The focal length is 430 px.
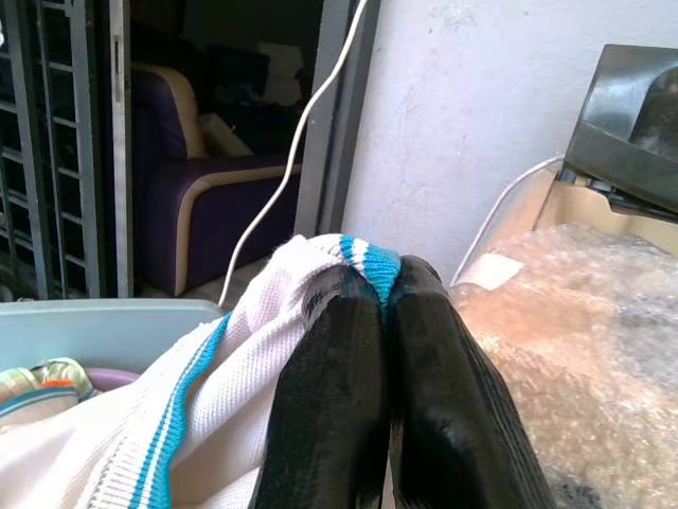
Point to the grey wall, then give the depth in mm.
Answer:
[466,118], 764 mm

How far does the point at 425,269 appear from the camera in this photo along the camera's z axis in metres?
0.09

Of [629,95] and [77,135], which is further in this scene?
[77,135]

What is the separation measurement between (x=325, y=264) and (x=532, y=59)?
75.5 centimetres

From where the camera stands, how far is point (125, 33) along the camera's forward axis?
3.691 feet

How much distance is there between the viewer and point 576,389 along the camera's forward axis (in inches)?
8.59

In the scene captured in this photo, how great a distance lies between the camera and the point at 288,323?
0.301ft

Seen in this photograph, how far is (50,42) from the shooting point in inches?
43.19

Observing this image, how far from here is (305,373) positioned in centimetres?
6.3

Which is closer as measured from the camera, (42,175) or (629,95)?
(629,95)

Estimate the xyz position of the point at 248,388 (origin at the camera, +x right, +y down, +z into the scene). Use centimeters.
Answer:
(-1.9, 3.0, 9.1)

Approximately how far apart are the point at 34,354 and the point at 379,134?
0.65 m

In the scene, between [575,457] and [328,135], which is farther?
[328,135]

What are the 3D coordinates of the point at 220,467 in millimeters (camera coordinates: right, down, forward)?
(-26, 48, 95)

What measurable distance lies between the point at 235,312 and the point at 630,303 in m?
0.24

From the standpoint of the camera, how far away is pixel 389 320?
0.08m

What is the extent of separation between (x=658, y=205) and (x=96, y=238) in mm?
1302

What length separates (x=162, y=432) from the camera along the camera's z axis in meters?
0.09
